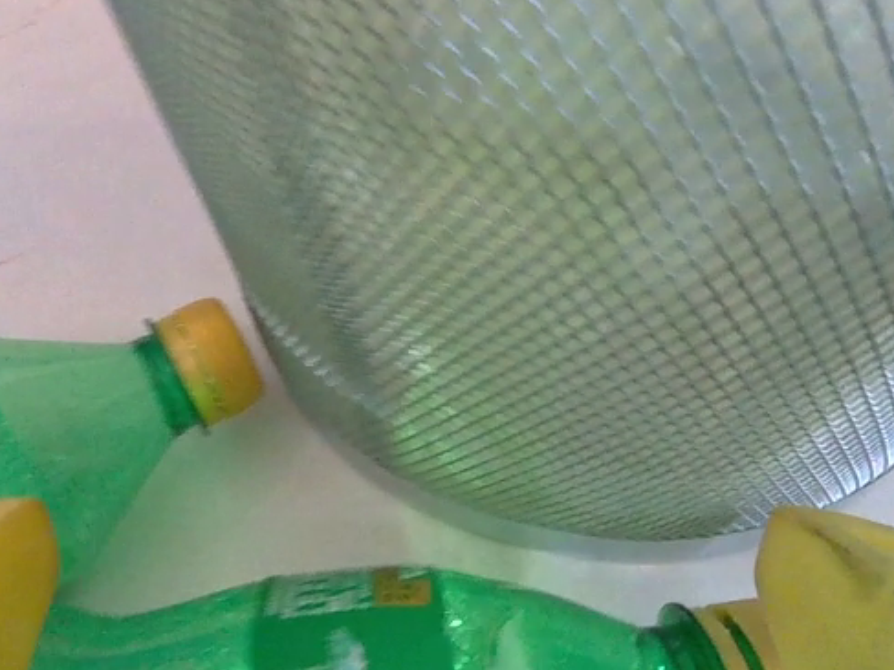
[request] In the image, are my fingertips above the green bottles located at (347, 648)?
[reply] yep
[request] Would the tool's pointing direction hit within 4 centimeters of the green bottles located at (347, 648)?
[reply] yep
